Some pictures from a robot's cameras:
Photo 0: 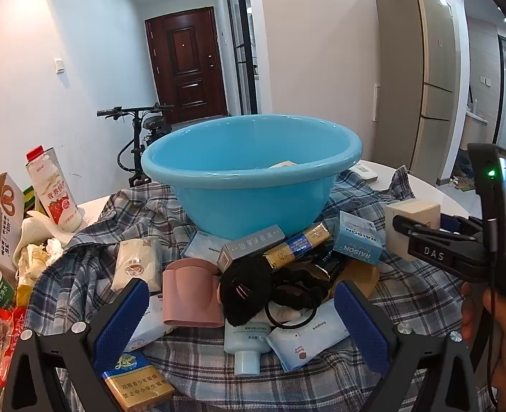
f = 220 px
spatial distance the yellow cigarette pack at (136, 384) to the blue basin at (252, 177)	20 centimetres.
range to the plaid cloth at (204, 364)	17 centimetres.
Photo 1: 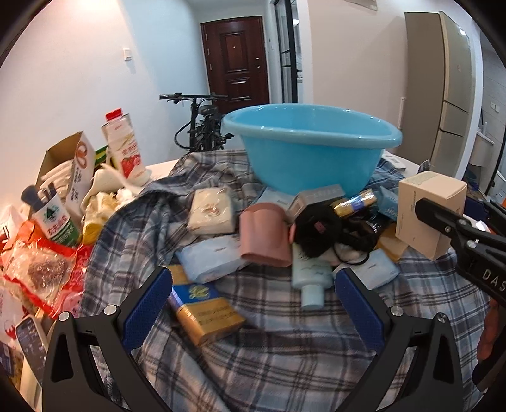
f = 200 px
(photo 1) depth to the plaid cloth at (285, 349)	15 centimetres.
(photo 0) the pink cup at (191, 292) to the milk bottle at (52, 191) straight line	34 centimetres.
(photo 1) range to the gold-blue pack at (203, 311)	15 centimetres.
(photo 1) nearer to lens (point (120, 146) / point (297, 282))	Point (297, 282).
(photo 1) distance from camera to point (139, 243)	23 centimetres.
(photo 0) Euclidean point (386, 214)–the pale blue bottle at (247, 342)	22 centimetres.
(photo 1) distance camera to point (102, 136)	71 centimetres.
